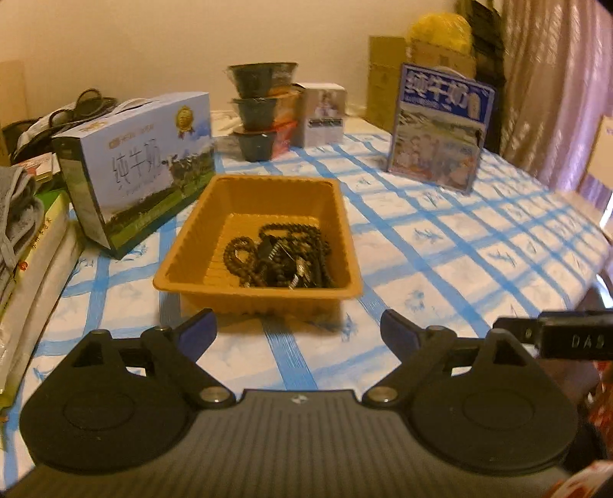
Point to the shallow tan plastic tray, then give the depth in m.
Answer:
[191,245], 0.341 m

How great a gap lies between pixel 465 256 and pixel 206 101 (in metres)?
0.533

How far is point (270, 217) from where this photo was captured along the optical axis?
1.589 ft

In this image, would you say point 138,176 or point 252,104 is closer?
point 138,176

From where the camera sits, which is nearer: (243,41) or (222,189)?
(222,189)

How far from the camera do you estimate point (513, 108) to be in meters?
1.413

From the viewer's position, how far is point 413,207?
53.5 centimetres

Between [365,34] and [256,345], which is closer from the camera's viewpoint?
[256,345]

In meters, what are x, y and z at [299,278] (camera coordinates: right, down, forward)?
(0.002, 0.043, 0.335)

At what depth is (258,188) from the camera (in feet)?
1.542

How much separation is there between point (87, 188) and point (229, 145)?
0.517 m

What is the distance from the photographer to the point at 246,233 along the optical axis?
1.454ft

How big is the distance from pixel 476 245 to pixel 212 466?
0.525 m

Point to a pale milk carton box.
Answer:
[141, 161]

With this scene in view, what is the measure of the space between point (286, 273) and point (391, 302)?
0.441 feet

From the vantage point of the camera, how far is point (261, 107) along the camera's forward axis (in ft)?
2.048

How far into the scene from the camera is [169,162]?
0.435 metres

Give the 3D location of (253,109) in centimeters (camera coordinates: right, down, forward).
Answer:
(-10.8, -32.0, 62.9)

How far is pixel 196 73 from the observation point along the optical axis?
1053mm
